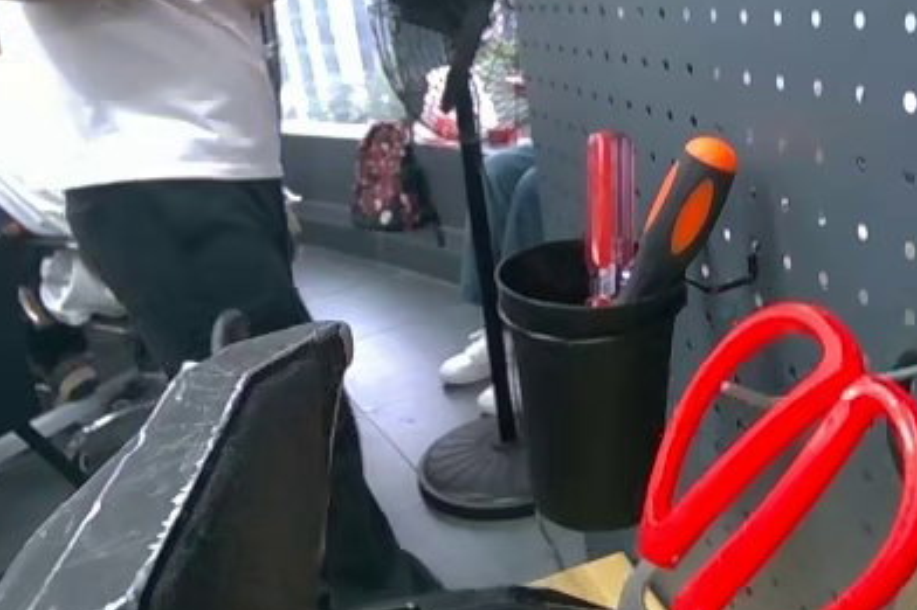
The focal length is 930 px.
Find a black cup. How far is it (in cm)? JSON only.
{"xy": [595, 365], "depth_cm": 38.2}
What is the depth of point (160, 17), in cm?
101.3
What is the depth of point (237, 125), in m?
1.07
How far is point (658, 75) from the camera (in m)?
0.48
